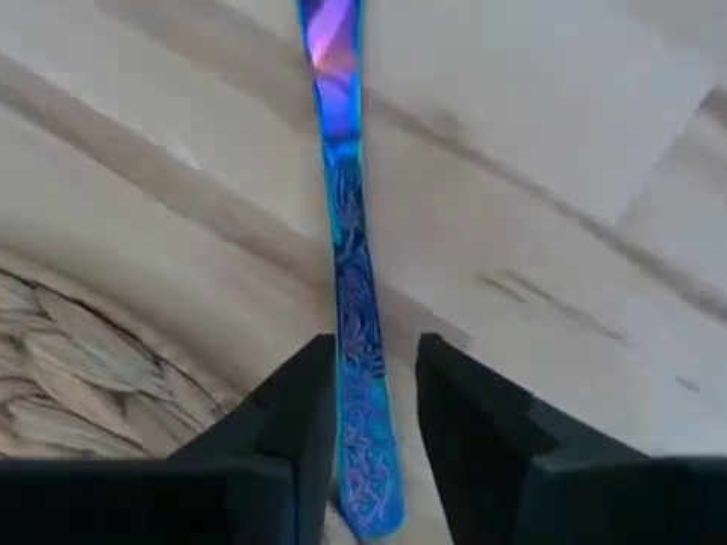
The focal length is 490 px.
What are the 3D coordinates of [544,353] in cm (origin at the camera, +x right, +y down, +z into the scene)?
(5.0, 2.3, 14.1)

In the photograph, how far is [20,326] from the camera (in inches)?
5.46

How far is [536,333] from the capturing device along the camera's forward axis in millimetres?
140

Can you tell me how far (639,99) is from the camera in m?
0.130

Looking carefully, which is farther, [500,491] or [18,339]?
[18,339]

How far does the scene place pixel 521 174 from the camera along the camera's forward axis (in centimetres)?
13.5

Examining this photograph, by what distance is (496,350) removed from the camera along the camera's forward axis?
14.2 centimetres

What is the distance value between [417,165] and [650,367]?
85 millimetres

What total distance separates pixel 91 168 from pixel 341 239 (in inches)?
3.05

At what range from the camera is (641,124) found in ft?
0.430

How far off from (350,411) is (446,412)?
6.0 cm

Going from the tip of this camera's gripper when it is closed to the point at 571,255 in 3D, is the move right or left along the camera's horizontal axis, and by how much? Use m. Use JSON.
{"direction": "right", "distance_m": 0.053}

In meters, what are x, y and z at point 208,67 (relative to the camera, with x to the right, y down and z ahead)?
(-0.043, -0.057, 0.135)

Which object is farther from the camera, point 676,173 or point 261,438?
point 676,173

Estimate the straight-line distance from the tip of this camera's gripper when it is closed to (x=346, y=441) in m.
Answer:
0.044

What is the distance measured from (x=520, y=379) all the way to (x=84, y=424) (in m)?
0.128

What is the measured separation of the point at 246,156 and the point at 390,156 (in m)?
0.041

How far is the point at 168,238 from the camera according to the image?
0.468 ft

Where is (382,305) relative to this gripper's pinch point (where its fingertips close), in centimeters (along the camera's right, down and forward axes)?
(0.2, -0.9, 3.2)

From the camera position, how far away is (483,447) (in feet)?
0.231

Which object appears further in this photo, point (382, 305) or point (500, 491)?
point (382, 305)

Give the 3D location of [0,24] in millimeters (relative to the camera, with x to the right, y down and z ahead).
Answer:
(-105, -72, 135)

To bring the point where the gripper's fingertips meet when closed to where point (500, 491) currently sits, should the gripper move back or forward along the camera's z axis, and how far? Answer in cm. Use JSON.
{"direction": "back", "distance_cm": 4.4}

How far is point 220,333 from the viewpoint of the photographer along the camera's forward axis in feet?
0.479

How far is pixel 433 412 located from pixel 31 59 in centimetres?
14.7
